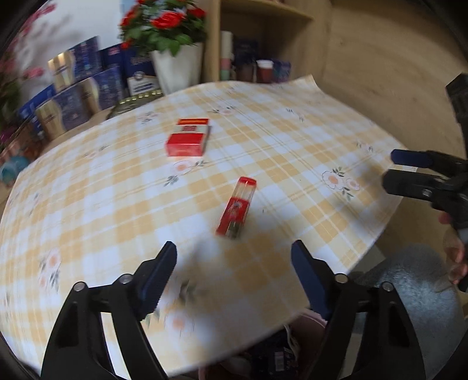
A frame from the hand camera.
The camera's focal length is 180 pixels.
Hey, how wide's the red lighter?
Options: 1.3 centimetres | 7.8 centimetres | 2.4 centimetres | 4.3 centimetres
-> 2.4 centimetres
Which of the two, the checked tablecloth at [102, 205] or the red cigarette pack, is further from the camera?
Options: the checked tablecloth | the red cigarette pack
-> the red cigarette pack
